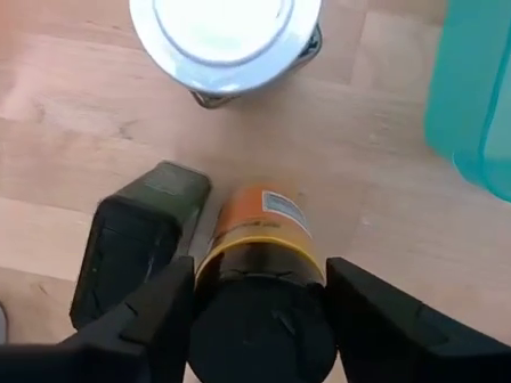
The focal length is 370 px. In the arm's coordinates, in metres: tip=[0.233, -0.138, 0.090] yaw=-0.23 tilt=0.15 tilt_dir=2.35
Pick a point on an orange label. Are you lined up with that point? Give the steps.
Orange label: pixel (260, 234)
Going straight down, the gripper lands at: (262, 269)
Offset right in the picture ≈ 0.000 m
Offset up in the picture ≈ 0.010 m
Picture right, in the arm's axes = (cos(yaw), sin(yaw)) = (cos(-0.23), sin(-0.23)) = (0.974, -0.228)
Picture up, in the arm's axes = (-sin(yaw), cos(yaw)) = (0.228, 0.974)
Move = offset right × picture right + offset up × picture up = 0.000 × (0.974, -0.228) + 0.010 × (0.228, 0.974) = (0.002, 0.010) m
Target = tip + move = (0.233, -0.138) + (0.002, 0.010) = (0.235, -0.128) m
Length of the move = √(0.002² + 0.010²) = 0.010 m
Lined up (within 0.02 m)? 0.010 < 0.02, so yes
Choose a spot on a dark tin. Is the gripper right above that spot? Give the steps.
Dark tin: pixel (140, 245)
Going straight down, the gripper lands at: (262, 269)
Offset right in the picture ≈ -0.042 m
Offset up in the picture ≈ -0.001 m
Picture right, in the arm's axes = (cos(yaw), sin(yaw)) = (cos(-0.23), sin(-0.23)) = (0.974, -0.228)
Picture up, in the arm's axes = (-sin(yaw), cos(yaw)) = (0.228, 0.974)
Move = offset right × picture right + offset up × picture up = -0.042 × (0.974, -0.228) + (-0.001) × (0.228, 0.974) = (-0.041, 0.009) m
Target = tip + move = (0.233, -0.138) + (-0.041, 0.009) = (0.192, -0.129) m
Length of the move = √((-0.041)² + 0.009²) = 0.042 m
Lined up (within 0.02 m)? 0.042 ≥ 0.02, so no
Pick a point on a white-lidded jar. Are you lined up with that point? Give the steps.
White-lidded jar: pixel (225, 35)
Going straight down, the gripper lands at: (262, 269)
Offset right in the picture ≈ -0.009 m
Offset up in the picture ≈ 0.062 m
Picture right, in the arm's axes = (cos(yaw), sin(yaw)) = (cos(-0.23), sin(-0.23)) = (0.974, -0.228)
Picture up, in the arm's axes = (-sin(yaw), cos(yaw)) = (0.228, 0.974)
Move = offset right × picture right + offset up × picture up = -0.009 × (0.974, -0.228) + 0.062 × (0.228, 0.974) = (0.005, 0.062) m
Target = tip + move = (0.233, -0.138) + (0.005, 0.062) = (0.238, -0.076) m
Length of the move = √(0.005² + 0.062²) = 0.062 m
Lined up (within 0.02 m)? 0.062 ≥ 0.02, so no
